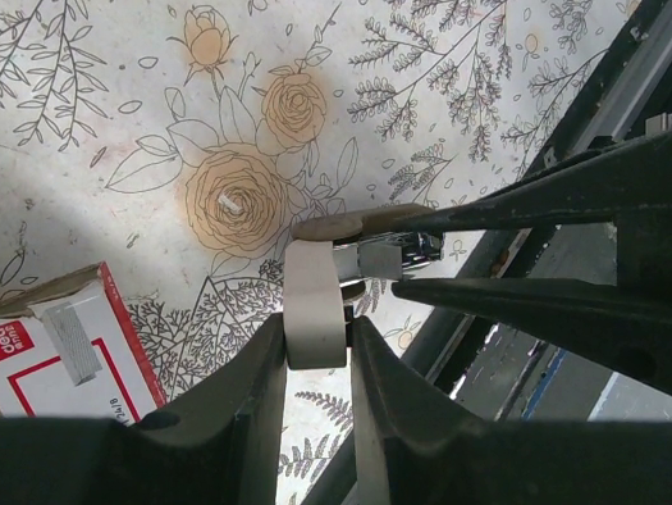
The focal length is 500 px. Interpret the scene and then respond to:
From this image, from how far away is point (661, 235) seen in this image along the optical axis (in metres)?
0.127

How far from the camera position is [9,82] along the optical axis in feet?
0.458

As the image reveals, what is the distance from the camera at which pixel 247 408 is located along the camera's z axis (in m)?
0.081

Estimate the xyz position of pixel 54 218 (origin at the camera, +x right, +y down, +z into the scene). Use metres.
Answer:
(-0.086, -0.010, 0.150)

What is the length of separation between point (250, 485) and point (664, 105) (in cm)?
34.0

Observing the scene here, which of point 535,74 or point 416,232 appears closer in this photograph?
point 416,232

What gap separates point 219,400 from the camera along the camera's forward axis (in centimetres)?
8.3

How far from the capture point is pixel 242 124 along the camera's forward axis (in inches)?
6.99

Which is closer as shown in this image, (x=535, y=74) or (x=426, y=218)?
(x=426, y=218)

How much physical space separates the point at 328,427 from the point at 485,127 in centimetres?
15.8

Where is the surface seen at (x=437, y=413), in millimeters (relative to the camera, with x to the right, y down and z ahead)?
(15, 25, 76)

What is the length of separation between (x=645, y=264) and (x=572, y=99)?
6.79 inches

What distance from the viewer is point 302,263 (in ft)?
0.485

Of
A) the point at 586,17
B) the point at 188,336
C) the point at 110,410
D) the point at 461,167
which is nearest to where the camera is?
the point at 110,410

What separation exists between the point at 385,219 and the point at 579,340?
81mm

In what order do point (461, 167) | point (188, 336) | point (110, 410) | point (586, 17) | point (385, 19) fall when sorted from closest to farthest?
point (110, 410) < point (188, 336) < point (385, 19) < point (461, 167) < point (586, 17)

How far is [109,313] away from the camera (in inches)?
5.85

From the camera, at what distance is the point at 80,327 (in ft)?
0.476

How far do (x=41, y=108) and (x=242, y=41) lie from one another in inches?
2.70

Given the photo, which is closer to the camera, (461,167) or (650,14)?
(461,167)

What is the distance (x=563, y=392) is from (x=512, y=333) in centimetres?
6.5

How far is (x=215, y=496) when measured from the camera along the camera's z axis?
57 millimetres

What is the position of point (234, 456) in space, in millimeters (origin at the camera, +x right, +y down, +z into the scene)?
(-14, 28, 68)
